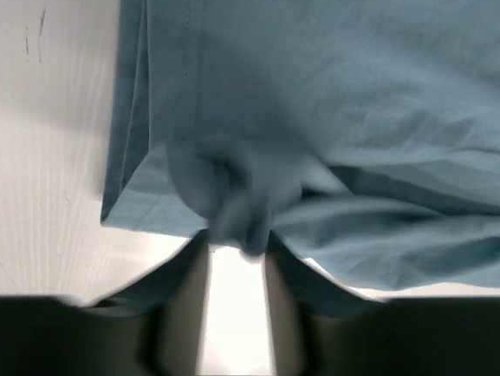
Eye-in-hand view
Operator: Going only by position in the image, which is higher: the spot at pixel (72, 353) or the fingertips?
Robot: the fingertips
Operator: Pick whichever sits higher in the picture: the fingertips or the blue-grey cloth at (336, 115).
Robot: the blue-grey cloth at (336, 115)
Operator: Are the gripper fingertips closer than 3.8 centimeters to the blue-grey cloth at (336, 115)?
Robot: no
